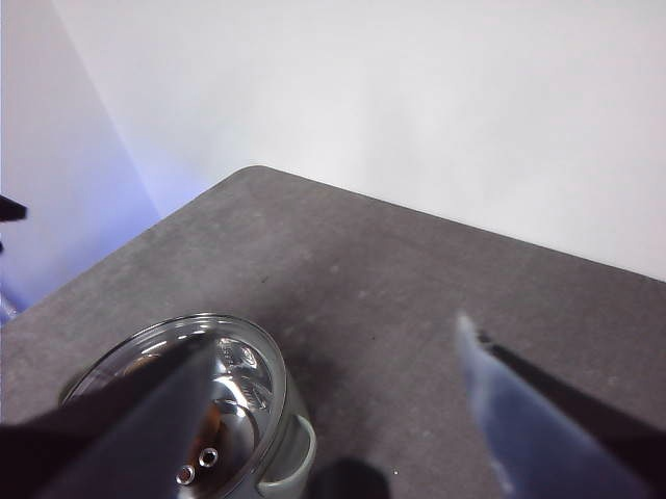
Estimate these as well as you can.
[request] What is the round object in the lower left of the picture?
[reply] A metal pot
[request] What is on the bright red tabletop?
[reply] The tabletop isn't bright red but a dark brownish grey, and there is a metal pot on it.
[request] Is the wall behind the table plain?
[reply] Yes, it's plain.
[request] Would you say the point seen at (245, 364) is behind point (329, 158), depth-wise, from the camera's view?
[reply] Nope
